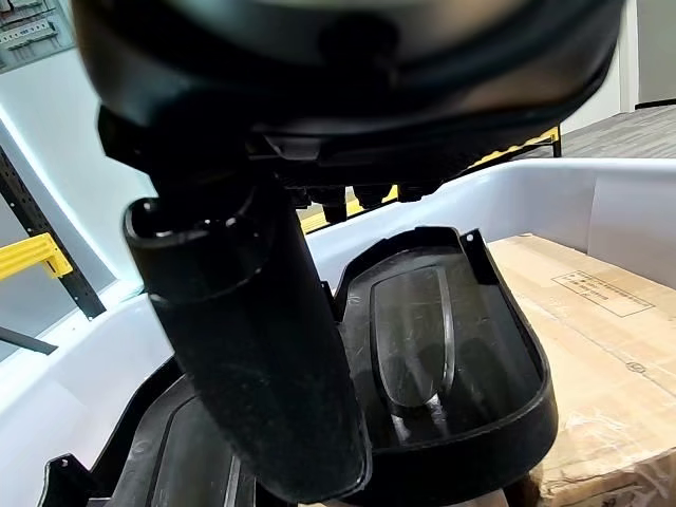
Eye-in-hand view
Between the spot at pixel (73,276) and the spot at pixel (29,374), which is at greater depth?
The spot at pixel (73,276) is farther.

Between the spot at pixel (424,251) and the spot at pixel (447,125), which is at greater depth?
The spot at pixel (424,251) is farther.

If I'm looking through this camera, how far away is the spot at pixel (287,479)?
Its depth is about 0.070m.

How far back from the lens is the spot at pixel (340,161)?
Estimated at 0.060m.

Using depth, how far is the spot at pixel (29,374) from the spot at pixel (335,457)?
It's about 0.333m.

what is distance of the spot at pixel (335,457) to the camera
Approximately 0.070m.

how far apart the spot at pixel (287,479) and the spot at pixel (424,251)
0.269m

